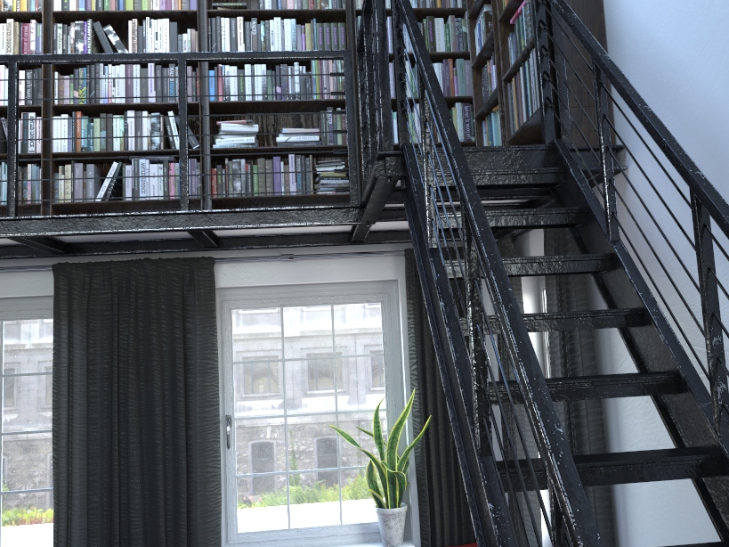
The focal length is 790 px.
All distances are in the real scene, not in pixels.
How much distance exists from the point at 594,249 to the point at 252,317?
9.47 feet

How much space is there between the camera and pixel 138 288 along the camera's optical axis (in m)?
4.76

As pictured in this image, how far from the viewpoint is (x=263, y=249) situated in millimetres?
4919

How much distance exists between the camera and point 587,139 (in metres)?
3.03

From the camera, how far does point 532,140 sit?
3.55m

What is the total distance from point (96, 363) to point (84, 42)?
1.90m

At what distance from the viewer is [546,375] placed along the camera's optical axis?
456 cm

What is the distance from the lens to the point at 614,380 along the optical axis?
199 cm

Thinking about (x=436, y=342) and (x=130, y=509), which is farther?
(x=130, y=509)

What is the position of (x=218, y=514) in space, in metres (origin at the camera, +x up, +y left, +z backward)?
(-1.40, 0.85, -4.72)

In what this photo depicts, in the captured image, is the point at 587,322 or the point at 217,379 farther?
the point at 217,379

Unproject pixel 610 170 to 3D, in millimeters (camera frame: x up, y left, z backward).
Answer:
(318, -761, -2403)

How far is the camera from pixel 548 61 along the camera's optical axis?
2.99 m

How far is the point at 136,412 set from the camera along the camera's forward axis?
469 centimetres

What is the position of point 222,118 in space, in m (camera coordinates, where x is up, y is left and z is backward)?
(0.98, 0.90, -4.96)

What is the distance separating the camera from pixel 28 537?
483 cm

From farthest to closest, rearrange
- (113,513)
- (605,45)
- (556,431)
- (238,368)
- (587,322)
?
(238,368) > (113,513) > (605,45) > (587,322) > (556,431)

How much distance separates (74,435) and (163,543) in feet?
2.62

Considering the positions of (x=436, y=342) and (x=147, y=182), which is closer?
(x=436, y=342)

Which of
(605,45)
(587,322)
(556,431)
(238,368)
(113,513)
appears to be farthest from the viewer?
(238,368)

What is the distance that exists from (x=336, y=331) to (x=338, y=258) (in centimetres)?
47

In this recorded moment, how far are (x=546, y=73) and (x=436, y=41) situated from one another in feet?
6.60

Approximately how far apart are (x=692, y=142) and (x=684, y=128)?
0.24 ft
